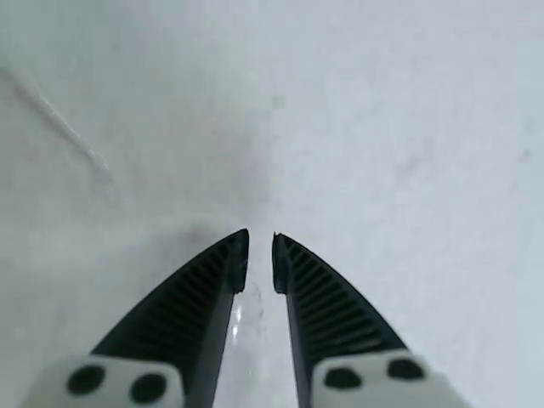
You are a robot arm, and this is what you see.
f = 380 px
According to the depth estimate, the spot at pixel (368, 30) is 15.8 cm from the camera.
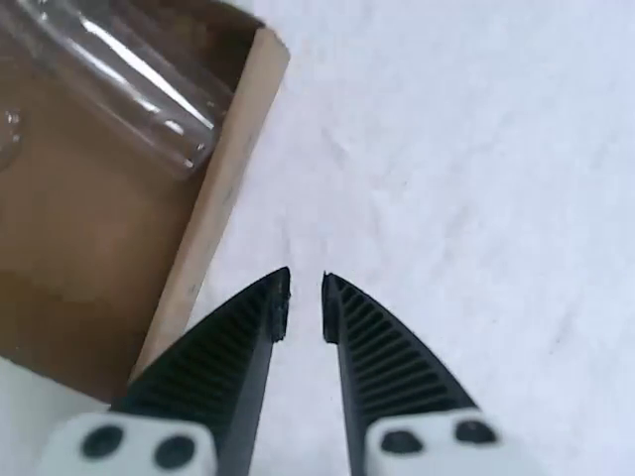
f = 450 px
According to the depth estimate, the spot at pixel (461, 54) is 20.3 cm from the camera.
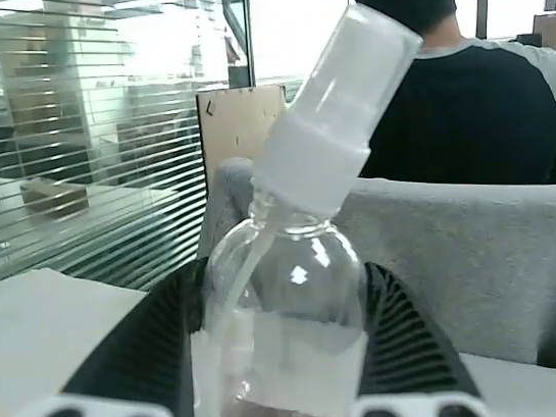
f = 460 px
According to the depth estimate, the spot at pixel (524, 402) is 41.9 cm from the camera.
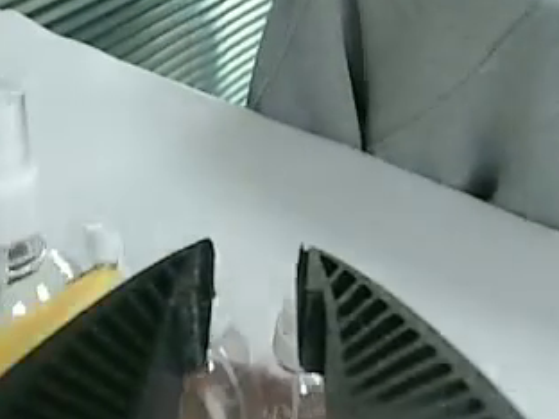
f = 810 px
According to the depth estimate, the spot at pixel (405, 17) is 51.8 cm from the camera.
